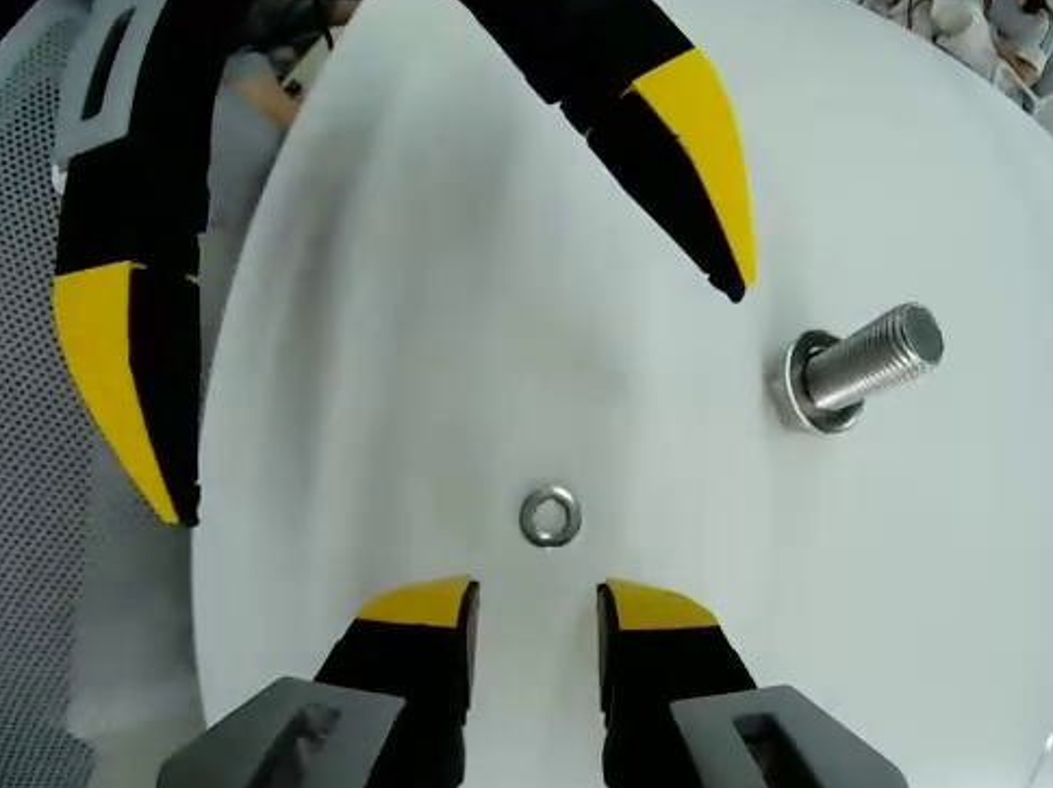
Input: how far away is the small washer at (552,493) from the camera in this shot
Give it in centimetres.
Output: It's about 14.4cm away.
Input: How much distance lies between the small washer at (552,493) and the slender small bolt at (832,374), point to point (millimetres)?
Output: Roughly 96mm in a straight line.
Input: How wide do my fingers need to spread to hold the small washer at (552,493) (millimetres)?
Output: I'd say 19mm.
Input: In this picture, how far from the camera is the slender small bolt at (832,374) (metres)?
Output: Estimated at 0.115m.
